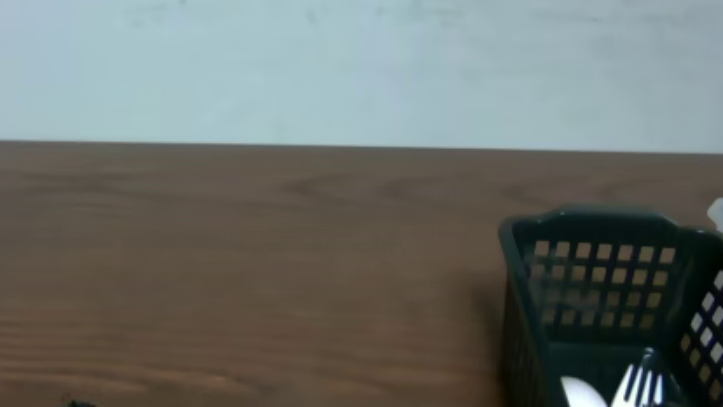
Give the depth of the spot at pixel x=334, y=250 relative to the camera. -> Around 434 mm
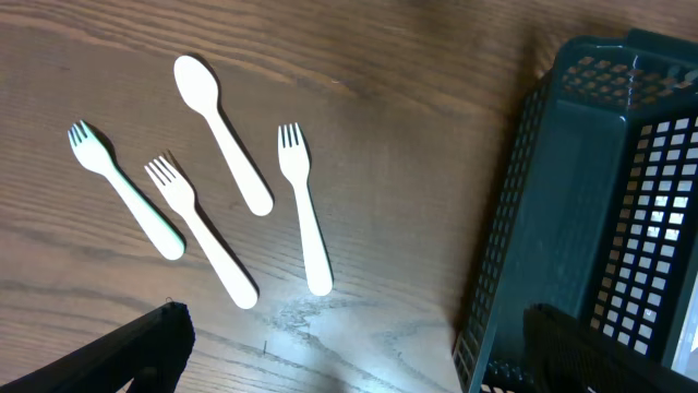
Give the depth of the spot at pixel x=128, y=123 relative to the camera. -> Around 331 mm
